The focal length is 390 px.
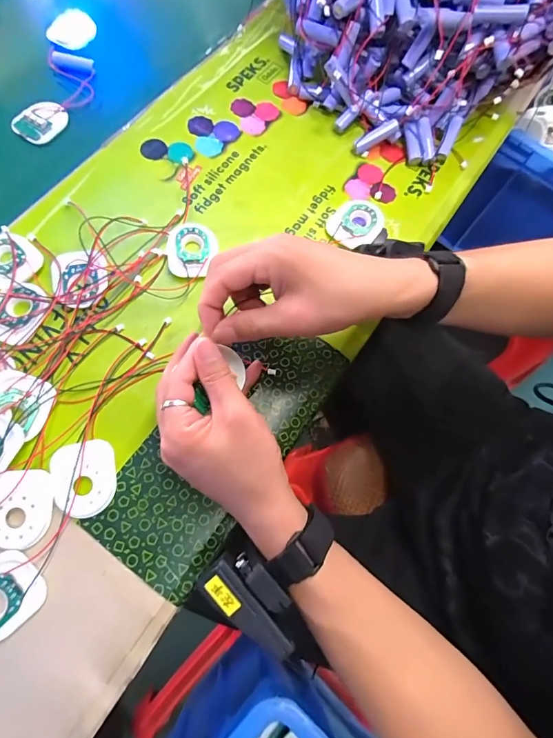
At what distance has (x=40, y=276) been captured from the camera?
0.347m

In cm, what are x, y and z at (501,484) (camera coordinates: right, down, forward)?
(21.9, 11.2, 40.0)

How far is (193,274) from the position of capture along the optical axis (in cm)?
37.1

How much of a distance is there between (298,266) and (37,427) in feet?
0.801

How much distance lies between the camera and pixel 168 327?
360 mm

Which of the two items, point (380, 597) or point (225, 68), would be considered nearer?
point (380, 597)

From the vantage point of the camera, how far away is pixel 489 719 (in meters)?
0.260

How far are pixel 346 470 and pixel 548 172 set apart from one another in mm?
515

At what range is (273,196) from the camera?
418 mm

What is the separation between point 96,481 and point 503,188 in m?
0.722

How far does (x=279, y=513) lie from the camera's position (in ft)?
0.857

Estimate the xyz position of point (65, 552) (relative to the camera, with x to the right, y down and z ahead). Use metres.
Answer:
(-0.161, 0.139, 0.290)

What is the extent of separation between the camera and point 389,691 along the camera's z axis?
248 mm

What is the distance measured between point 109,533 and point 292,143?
0.436 metres

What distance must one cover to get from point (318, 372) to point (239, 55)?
421mm

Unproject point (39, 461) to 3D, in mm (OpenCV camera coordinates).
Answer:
(-190, 73, 304)

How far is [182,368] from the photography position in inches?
10.87

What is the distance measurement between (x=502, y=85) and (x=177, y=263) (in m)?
0.421

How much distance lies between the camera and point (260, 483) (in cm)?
26.1

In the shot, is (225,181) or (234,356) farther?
(225,181)

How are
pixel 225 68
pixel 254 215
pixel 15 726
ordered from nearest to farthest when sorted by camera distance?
1. pixel 15 726
2. pixel 254 215
3. pixel 225 68

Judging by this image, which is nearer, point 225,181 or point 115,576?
point 115,576

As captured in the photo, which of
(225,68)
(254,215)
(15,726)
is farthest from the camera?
(225,68)
